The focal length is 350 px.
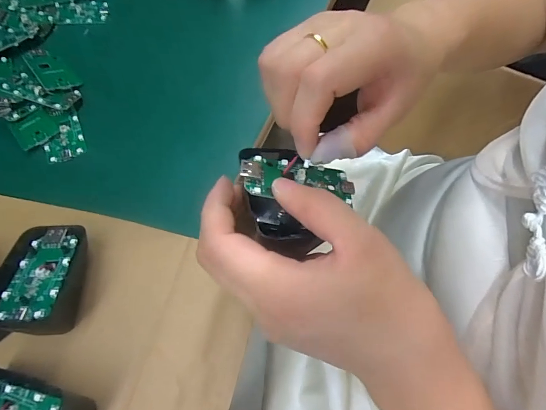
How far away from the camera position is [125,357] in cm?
21.7

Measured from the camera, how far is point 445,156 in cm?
51.1

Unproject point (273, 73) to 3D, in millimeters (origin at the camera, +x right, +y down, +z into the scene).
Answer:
(0, -65, 172)

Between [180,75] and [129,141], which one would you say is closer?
[129,141]

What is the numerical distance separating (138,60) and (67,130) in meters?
0.099

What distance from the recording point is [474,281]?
0.248 meters

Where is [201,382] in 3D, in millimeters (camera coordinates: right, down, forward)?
(-44, 109, 212)

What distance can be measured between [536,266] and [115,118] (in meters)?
0.329

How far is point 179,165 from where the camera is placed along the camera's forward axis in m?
0.285

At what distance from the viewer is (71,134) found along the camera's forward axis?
29.7 centimetres

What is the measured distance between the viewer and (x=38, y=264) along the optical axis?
22.0cm

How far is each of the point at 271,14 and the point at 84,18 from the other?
19.6 cm

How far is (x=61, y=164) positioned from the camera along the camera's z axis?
284mm

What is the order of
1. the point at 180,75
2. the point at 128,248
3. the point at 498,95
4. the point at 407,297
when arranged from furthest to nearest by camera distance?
the point at 498,95
the point at 180,75
the point at 128,248
the point at 407,297

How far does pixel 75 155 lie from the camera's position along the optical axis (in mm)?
288

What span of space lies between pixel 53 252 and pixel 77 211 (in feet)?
0.147

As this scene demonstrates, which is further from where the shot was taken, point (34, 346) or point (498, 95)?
point (498, 95)

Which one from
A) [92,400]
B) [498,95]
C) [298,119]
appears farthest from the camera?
[498,95]

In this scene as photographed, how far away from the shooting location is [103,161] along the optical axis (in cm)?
28.7

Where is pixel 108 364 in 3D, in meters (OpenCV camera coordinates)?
(-0.102, 0.099, 0.215)

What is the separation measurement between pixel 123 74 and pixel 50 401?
0.905ft

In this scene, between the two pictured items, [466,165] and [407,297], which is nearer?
[407,297]
